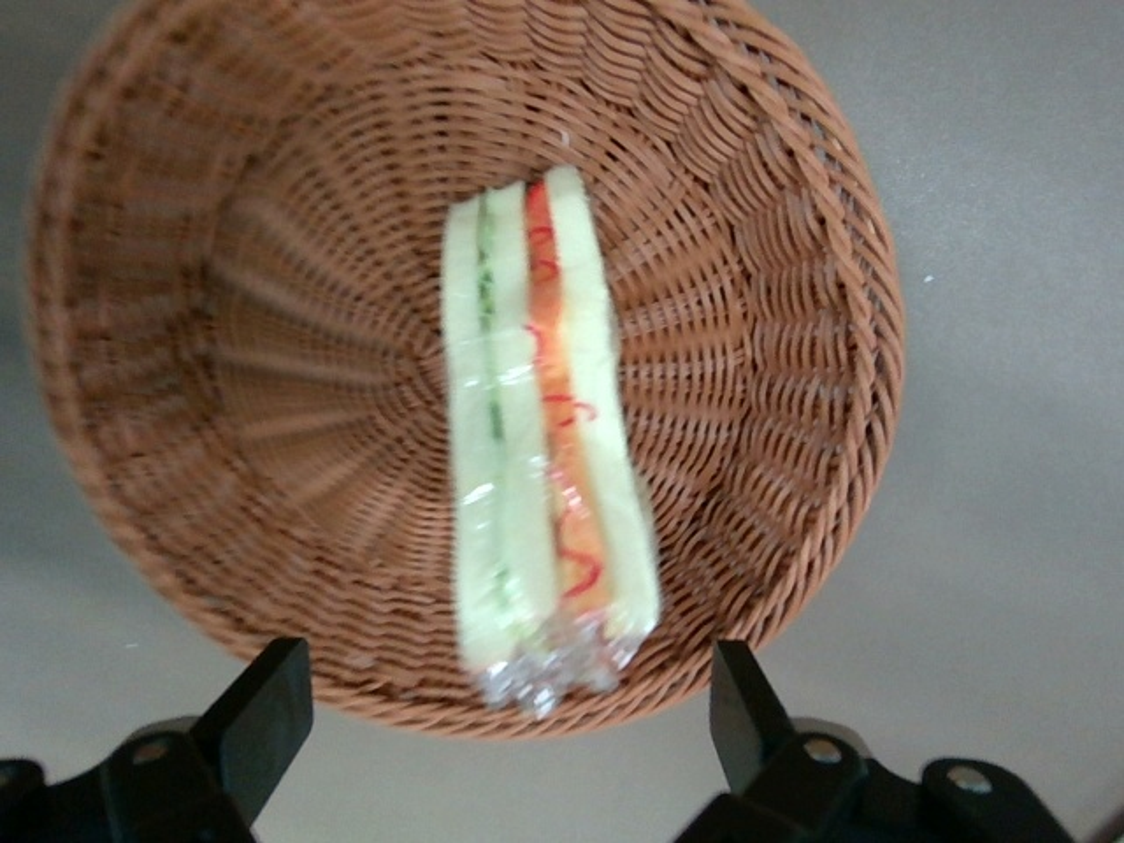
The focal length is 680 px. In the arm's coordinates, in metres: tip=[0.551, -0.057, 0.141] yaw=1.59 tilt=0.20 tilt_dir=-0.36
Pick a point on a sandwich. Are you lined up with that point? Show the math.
Sandwich: pixel (540, 427)
Going straight down, the gripper lands at: (518, 638)
Error right in the image: about 0.003 m
Error up in the image: about 0.042 m
Image right, in the arm's axes = (cos(yaw), sin(yaw)) = (cos(1.59), sin(1.59)) = (-0.019, 1.000)
Image up, in the arm's axes = (-sin(yaw), cos(yaw)) = (-1.000, -0.019)
Move = error right * image right + error up * image up = 0.003 * (-0.019, 1.000) + 0.042 * (-1.000, -0.019) = (-0.042, 0.002) m
New position = tip + move = (0.551, -0.057) + (-0.042, 0.002) = (0.509, -0.055) m
Length of the move = sqrt((-0.042)^2 + 0.002^2) = 0.042 m
Lined up (within 0.02 m)? 0.042 >= 0.02, so no
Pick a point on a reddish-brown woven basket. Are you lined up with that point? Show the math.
Reddish-brown woven basket: pixel (213, 336)
Going straight down, the gripper lands at: (518, 638)
Error right in the image: about -0.137 m
Error up in the image: about 0.049 m
Image right, in the arm's axes = (cos(yaw), sin(yaw)) = (cos(1.59), sin(1.59)) = (-0.019, 1.000)
Image up, in the arm's axes = (-sin(yaw), cos(yaw)) = (-1.000, -0.019)
Move = error right * image right + error up * image up = -0.137 * (-0.019, 1.000) + 0.049 * (-1.000, -0.019) = (-0.046, -0.138) m
New position = tip + move = (0.551, -0.057) + (-0.046, -0.138) = (0.505, -0.195) m
Length of the move = sqrt((-0.046)^2 + (-0.138)^2) = 0.145 m
Lined up (within 0.02 m)? 0.145 >= 0.02, so no
